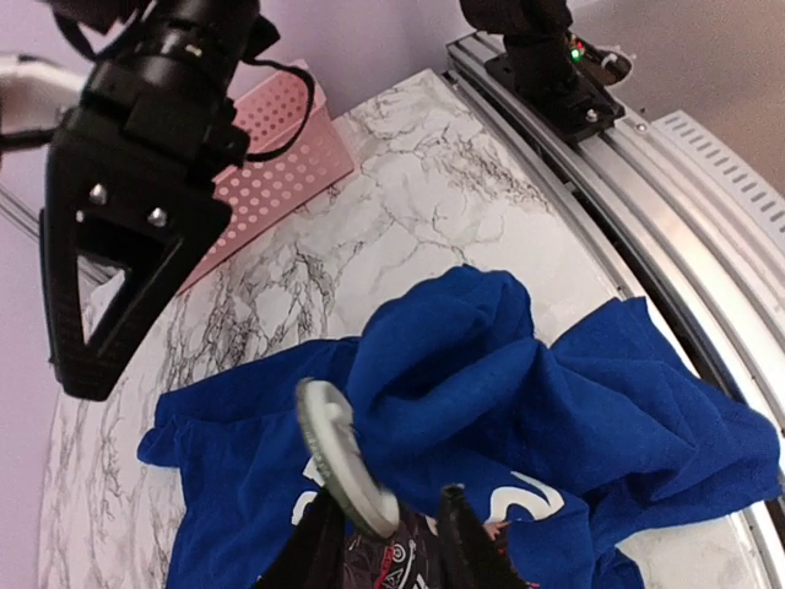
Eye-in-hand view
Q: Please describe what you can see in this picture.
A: A crumpled blue cloth with printed graphics lies on a white marble-patterned surface, with a pale elongated object in front of it, a pink perforated basket, black robot arm parts and metal rails around it.
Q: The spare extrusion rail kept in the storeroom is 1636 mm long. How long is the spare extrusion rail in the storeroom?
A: The spare extrusion rail is 1636 mm long.
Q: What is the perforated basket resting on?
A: The basket is resting on the white marble-patterned surface.
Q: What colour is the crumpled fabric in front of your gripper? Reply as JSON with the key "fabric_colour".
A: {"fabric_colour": "blue"}
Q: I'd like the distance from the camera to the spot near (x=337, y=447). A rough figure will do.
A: Roughly 8 cm.
